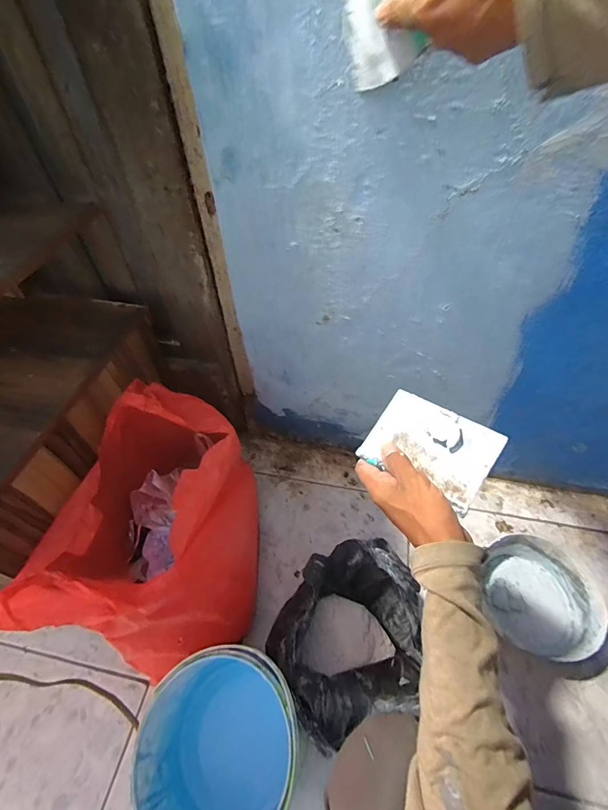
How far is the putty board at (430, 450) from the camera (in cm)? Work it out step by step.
Edge pixels: (379, 418), (486, 479)
True size ≈ 12.5 cm
Size in the image = √((486 - 379)² + (479 - 418)²) = 123 px
Focal length ≈ 370 px
Depth = focal length × true size / size in the image = 370 × 12.5 / 123 = 37.6 cm
